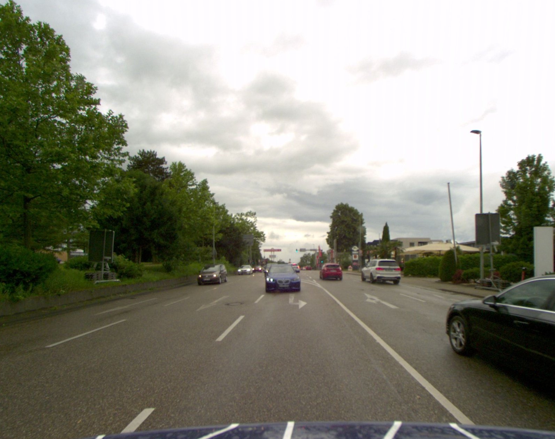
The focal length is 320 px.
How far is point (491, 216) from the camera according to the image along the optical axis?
15696mm

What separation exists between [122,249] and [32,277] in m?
12.6

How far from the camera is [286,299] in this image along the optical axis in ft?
44.5

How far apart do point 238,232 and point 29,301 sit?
42.6 metres

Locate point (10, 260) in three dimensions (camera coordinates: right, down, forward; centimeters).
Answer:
(-869, 140, 1067)

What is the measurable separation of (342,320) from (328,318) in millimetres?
608

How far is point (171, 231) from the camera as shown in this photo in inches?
921

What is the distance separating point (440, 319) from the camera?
8843 mm

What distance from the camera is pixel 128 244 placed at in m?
22.3

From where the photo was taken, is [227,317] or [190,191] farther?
[190,191]

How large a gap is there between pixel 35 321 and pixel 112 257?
5.92m

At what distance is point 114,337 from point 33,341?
1808 millimetres

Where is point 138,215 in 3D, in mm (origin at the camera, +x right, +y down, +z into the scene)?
(-9244, -125, 21914)

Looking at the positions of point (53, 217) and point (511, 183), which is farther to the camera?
point (511, 183)

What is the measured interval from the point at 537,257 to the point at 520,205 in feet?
66.8

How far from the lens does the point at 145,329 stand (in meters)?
8.03

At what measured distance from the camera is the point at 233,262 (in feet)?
185

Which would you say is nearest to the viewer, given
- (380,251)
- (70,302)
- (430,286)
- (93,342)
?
(93,342)

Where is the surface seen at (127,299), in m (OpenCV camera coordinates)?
(-7.49, 4.08, 15.85)

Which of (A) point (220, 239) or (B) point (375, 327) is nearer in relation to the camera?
(B) point (375, 327)

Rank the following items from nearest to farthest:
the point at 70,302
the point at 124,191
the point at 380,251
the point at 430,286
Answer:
the point at 70,302 < the point at 124,191 < the point at 430,286 < the point at 380,251

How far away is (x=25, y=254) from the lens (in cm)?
1150

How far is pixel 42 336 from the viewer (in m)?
7.94
